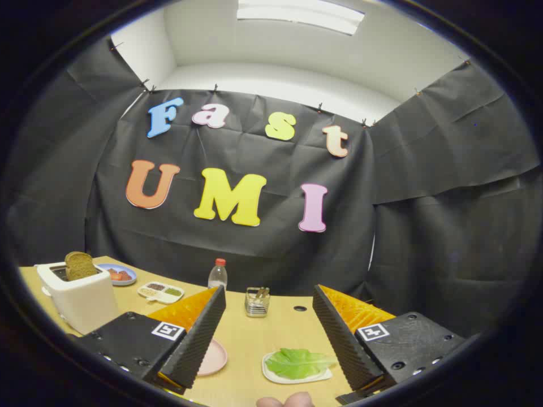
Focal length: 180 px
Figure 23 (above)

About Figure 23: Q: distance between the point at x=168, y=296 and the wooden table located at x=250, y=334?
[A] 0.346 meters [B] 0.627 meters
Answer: A
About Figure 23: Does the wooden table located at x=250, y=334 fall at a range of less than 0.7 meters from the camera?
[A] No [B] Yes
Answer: B
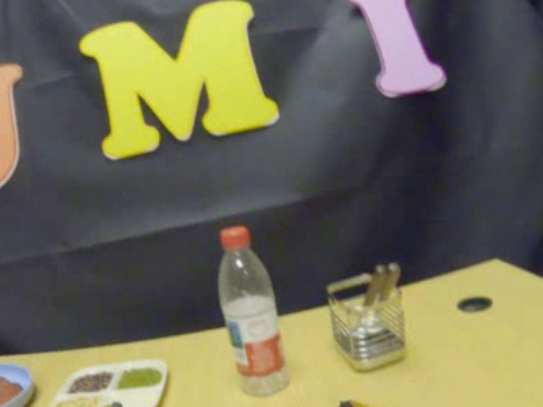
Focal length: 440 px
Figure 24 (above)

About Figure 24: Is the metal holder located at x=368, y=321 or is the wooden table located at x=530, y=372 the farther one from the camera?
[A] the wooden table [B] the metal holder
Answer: B
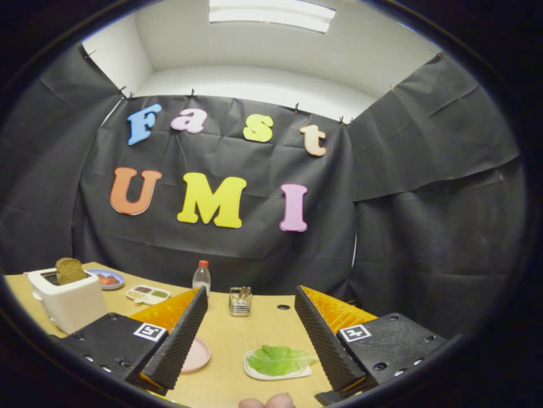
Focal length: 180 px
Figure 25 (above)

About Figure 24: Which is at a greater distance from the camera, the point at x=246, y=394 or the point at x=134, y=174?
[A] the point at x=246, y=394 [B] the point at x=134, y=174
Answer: B
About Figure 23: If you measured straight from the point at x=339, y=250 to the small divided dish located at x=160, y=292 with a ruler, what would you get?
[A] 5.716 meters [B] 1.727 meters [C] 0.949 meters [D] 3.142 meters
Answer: C
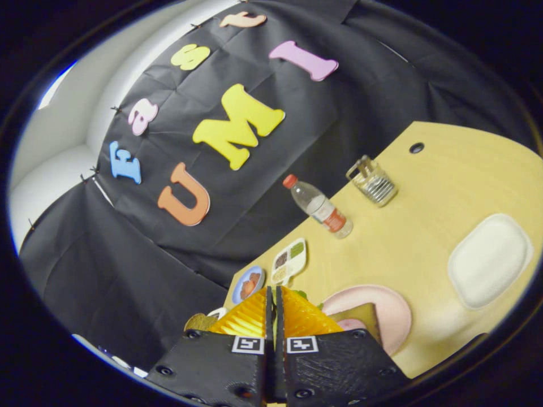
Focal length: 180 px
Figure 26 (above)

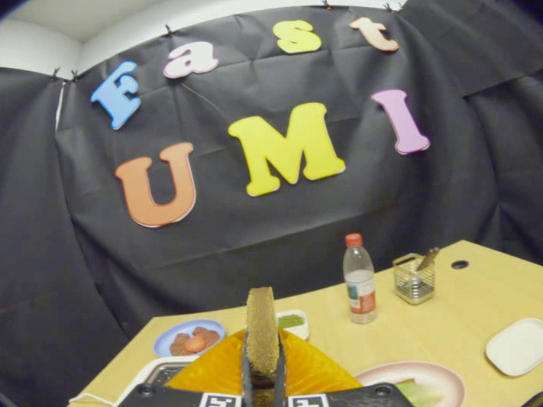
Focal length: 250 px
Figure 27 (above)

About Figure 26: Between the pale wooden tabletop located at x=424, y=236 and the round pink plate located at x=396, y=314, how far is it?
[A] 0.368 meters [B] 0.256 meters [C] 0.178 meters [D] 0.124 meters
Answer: C
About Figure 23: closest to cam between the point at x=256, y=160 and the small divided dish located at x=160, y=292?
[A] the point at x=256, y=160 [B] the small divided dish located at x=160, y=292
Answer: B
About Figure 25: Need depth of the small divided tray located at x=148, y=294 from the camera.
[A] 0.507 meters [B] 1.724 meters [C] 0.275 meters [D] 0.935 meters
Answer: A
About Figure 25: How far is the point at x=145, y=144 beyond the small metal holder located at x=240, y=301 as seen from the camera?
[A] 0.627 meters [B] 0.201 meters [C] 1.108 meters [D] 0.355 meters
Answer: D
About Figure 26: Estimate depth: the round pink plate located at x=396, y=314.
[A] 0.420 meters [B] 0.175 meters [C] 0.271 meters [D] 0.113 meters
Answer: B
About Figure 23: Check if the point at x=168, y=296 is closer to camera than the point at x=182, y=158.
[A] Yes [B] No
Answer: A
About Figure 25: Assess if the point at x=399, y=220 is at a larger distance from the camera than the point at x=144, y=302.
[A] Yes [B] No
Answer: A
